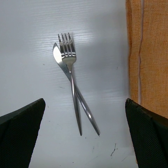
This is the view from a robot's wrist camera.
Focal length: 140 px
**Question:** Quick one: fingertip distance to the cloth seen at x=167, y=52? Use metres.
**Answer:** 0.177 m

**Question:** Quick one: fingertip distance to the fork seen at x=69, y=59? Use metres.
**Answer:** 0.127 m

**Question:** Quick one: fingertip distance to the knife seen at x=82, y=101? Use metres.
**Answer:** 0.137 m

